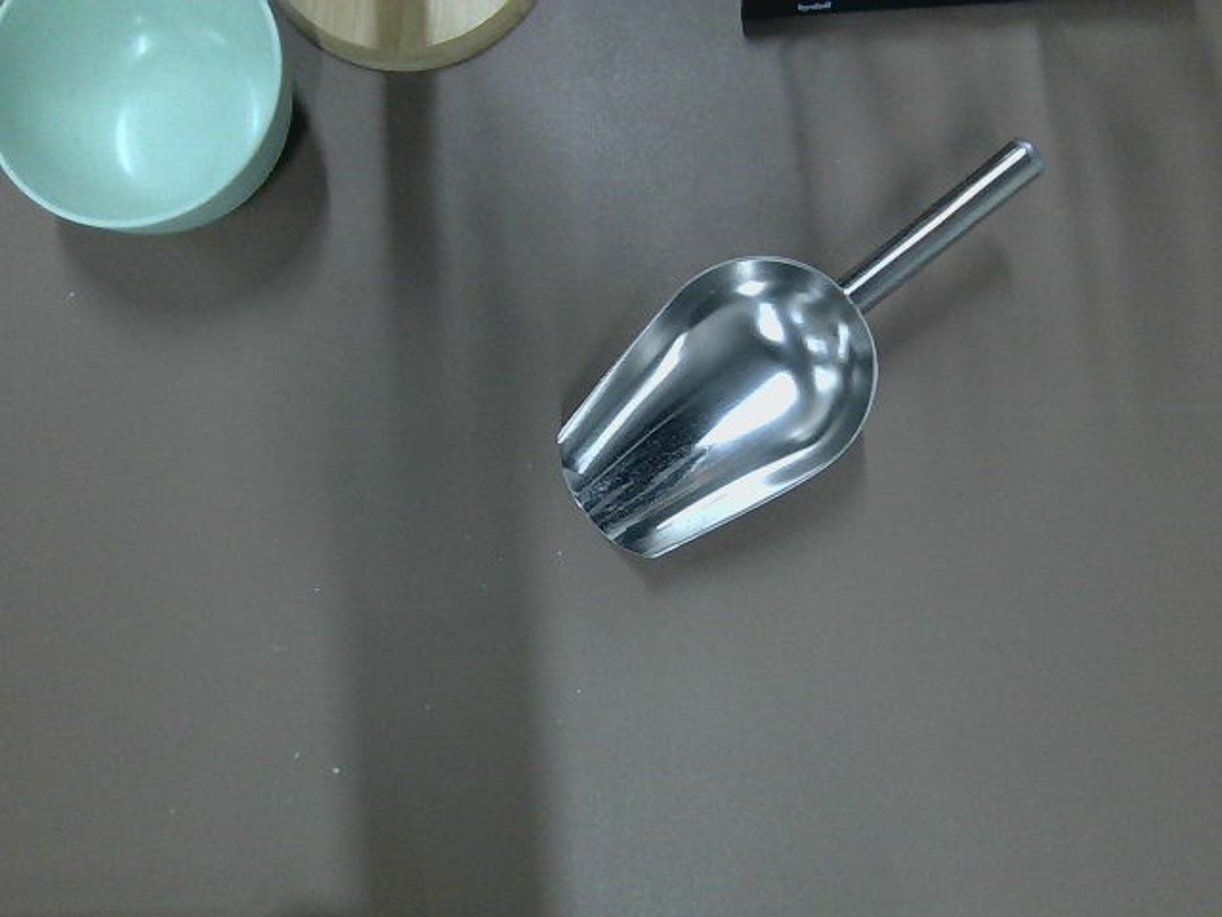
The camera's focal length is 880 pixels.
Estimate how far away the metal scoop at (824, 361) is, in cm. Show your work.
Physical size ≈ 8.2 cm
Edge pixels: (769, 256), (860, 429)
Size in pixels = √((860 - 769)² + (429 - 256)²) = 195 px
Distance from the camera = focal length · physical size / size in pixels = 880 · 8.2 / 195 = 37.0 cm
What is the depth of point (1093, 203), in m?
0.411
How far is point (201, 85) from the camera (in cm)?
42.5
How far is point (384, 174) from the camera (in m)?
0.427
